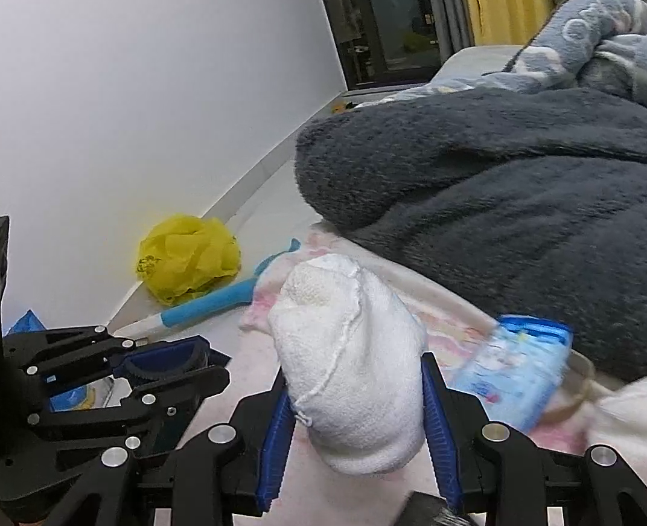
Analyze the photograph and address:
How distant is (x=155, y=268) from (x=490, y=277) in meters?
1.056

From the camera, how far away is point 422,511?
0.468ft

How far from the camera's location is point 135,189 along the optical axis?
110.7 cm

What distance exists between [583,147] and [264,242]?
1.119 m

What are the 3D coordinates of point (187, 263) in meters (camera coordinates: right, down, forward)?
(-0.412, -0.001, 1.071)

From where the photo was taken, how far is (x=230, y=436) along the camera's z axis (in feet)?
0.253

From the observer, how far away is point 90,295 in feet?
3.246

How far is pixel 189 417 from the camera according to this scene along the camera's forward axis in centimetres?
17.3

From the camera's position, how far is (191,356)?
199 millimetres

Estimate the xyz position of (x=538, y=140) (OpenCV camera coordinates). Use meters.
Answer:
(0.167, -0.098, 0.245)

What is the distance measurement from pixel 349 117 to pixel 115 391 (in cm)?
102.3

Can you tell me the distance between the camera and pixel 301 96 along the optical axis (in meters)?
1.888

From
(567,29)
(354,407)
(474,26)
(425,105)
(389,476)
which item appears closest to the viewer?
(354,407)

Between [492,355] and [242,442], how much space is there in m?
0.164

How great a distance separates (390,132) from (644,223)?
7.96 inches

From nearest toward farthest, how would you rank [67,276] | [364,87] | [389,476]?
[389,476] < [67,276] < [364,87]

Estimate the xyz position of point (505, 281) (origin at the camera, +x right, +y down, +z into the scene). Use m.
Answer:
(0.118, 0.012, 0.222)

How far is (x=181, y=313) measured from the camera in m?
1.016

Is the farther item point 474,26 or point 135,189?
point 474,26

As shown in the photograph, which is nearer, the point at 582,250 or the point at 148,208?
the point at 582,250

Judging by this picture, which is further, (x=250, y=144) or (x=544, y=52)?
(x=250, y=144)

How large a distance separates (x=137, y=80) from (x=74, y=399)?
3.295ft

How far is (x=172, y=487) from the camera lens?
0.065 meters
